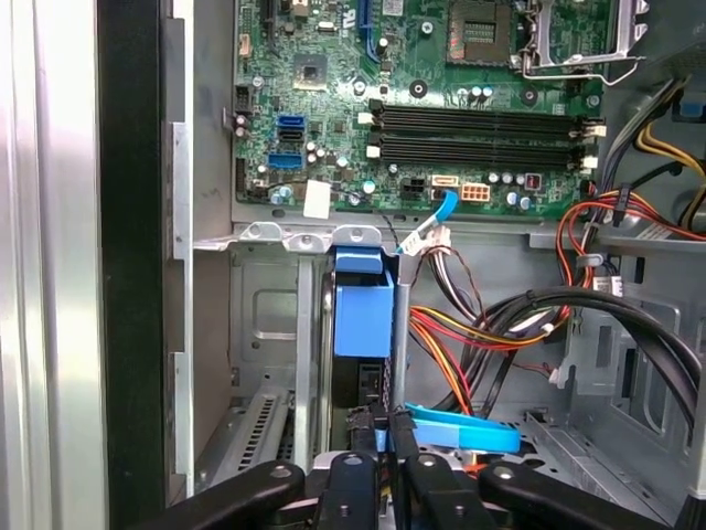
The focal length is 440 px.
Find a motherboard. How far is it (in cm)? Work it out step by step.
Location: (398, 102)
Edge pixels: (232, 99), (599, 111)
Size in the image = √((599 - 232)² + (111 - 99)²) = 367 px
True size ≈ 24.6 cm
Distance from the camera = focal length · true size / size in the image = 440 · 24.6 / 367 = 29.5 cm
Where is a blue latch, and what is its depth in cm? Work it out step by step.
Location: (447, 430)
Edge pixels: (458, 447), (465, 415)
Size in the image = √((465 - 458)² + (447 - 415)²) = 33 px
True size ≈ 1.3 cm
Distance from the camera = focal length · true size / size in the image = 440 · 1.3 / 33 = 17.3 cm
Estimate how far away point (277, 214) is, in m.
0.298
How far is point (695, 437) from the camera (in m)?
0.170
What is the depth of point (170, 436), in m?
0.149
